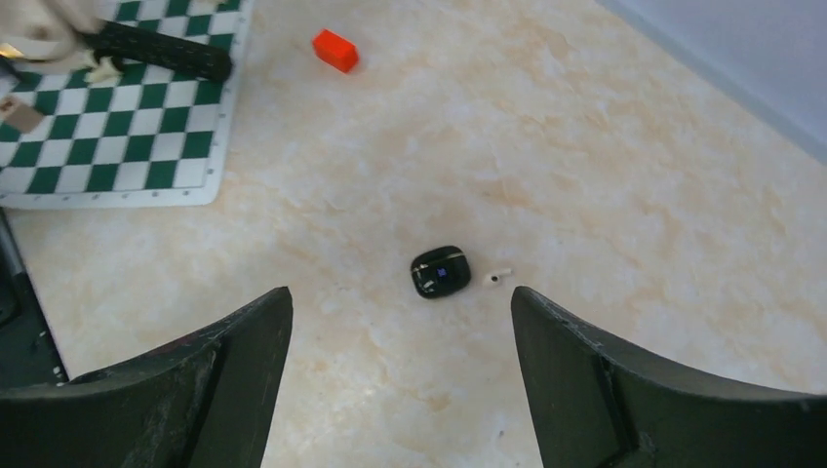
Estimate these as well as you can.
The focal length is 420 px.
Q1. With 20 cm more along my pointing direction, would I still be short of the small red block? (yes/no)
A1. Yes

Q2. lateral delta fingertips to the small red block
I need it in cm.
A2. left 8.3

